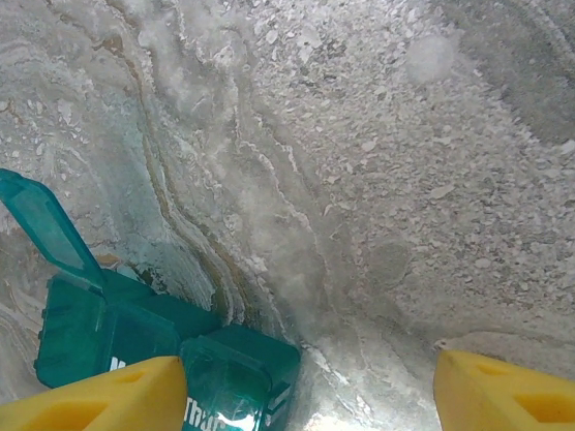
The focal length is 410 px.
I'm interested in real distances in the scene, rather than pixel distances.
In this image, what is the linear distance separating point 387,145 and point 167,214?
7.8 centimetres

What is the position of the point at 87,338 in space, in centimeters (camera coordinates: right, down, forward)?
(-6.2, 3.8, 12.7)

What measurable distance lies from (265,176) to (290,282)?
0.03m

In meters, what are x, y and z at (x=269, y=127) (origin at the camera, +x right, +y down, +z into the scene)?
(-0.005, -0.027, 0.123)

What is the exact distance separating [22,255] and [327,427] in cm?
14.5

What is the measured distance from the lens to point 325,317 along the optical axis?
0.12 m

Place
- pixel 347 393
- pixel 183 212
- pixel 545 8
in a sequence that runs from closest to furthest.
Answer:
1. pixel 545 8
2. pixel 347 393
3. pixel 183 212

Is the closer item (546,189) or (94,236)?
(546,189)

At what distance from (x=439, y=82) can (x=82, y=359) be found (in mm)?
133

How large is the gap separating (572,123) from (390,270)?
0.06 m

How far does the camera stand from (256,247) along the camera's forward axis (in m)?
0.13

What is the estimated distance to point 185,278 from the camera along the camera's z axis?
13.8cm

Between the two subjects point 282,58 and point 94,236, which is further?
point 94,236

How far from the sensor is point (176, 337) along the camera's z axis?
11.1 cm

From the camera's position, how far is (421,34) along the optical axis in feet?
0.34

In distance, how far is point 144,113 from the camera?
0.475 feet

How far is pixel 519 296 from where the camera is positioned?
94 millimetres

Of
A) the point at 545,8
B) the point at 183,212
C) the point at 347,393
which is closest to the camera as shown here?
the point at 545,8

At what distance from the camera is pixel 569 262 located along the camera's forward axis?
3.53 inches

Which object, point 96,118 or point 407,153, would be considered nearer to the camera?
point 407,153

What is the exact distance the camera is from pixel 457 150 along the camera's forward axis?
0.328 feet

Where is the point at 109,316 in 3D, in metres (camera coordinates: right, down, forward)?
(-0.054, 0.031, 0.123)

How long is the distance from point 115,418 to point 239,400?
4.3 centimetres
